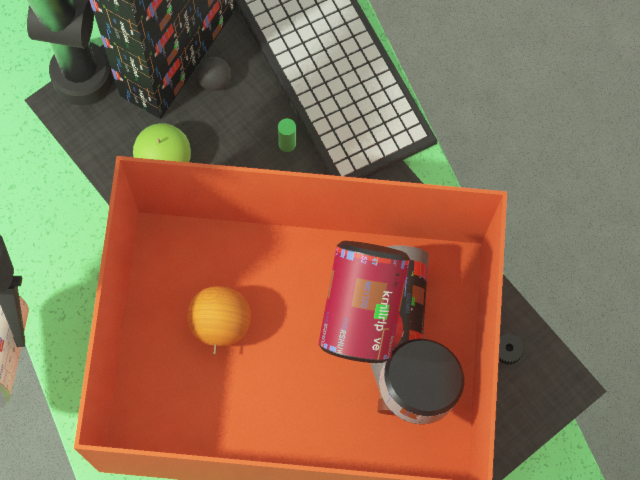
Estimate how far from the lens the gear at x=513, y=345 is. Roughly is fine. Reply in plain English. Its depth is about 1.5 metres.
Estimate how far from the lens the can at x=363, y=302 is. Roughly is fine. Reply in plain English. Its depth is about 1.3 metres.
Estimate how far from the lens the spot at x=475, y=419 is. Roughly is fine. Reply in plain English. Its depth is about 1.4 metres.
